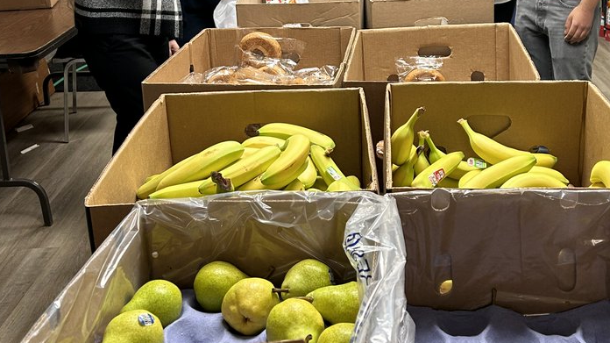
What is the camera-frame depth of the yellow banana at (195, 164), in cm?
139.2
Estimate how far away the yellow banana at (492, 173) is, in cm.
140.2
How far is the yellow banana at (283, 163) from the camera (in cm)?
136.3
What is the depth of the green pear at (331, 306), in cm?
106.2
